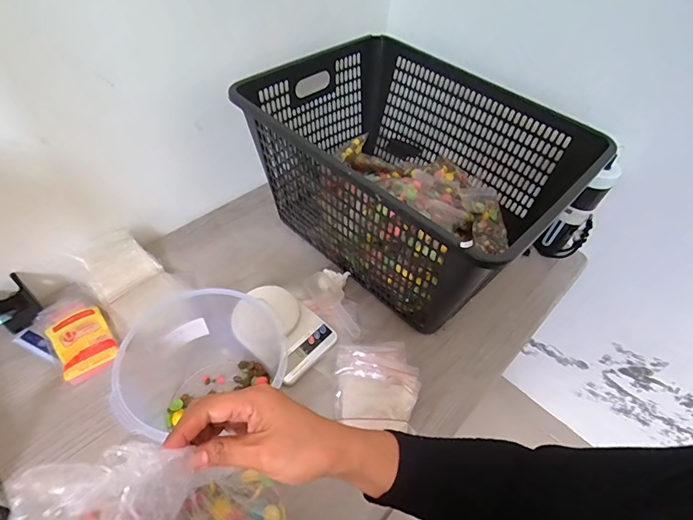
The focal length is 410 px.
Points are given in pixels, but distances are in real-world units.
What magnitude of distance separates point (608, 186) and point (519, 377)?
751mm

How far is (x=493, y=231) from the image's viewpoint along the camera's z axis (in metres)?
0.730

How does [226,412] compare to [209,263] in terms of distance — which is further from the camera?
[209,263]

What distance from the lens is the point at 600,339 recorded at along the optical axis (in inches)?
42.45

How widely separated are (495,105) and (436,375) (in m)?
0.521

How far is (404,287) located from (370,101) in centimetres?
49.3

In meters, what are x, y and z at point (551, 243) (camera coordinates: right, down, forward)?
(0.455, -0.037, 0.916)

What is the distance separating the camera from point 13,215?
643 mm

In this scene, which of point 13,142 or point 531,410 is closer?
point 13,142

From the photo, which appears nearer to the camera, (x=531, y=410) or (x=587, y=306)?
(x=587, y=306)

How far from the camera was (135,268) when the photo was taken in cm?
76.6

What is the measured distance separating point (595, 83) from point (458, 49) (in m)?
0.268

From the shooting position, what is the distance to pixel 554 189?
2.757 ft

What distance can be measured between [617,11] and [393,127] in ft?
1.972

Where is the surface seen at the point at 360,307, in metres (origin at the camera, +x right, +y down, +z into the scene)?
(0.027, 0.092, 0.792)

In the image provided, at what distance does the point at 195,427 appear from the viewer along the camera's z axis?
0.964 feet

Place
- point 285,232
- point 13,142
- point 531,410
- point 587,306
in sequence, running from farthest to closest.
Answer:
point 531,410 > point 587,306 > point 285,232 > point 13,142

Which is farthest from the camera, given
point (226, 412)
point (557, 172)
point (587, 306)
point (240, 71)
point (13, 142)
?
point (240, 71)

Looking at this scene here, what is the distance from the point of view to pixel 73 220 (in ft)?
2.258

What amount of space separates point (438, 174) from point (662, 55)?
0.401m

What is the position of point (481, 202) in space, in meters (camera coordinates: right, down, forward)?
(0.244, -0.104, 0.746)

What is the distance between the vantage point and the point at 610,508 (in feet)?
0.869

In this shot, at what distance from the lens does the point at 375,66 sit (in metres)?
0.901
